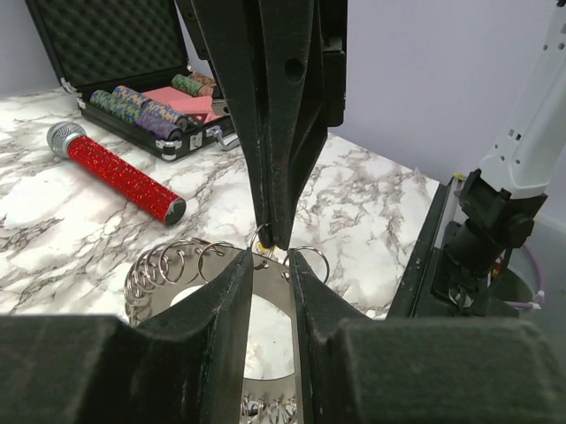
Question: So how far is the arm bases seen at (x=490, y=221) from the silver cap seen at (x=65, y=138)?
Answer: 56.5 centimeters

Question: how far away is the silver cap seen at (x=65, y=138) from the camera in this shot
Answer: 46.5 centimeters

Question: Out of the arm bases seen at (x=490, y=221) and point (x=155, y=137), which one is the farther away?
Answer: point (x=155, y=137)

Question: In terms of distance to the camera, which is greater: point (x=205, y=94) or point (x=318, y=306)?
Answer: point (x=205, y=94)

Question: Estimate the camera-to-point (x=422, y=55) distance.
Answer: 67.7 centimeters

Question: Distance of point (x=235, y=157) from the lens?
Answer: 60.6 centimeters

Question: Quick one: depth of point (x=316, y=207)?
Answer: 54.5 centimeters

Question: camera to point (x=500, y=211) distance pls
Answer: 40.8 centimeters

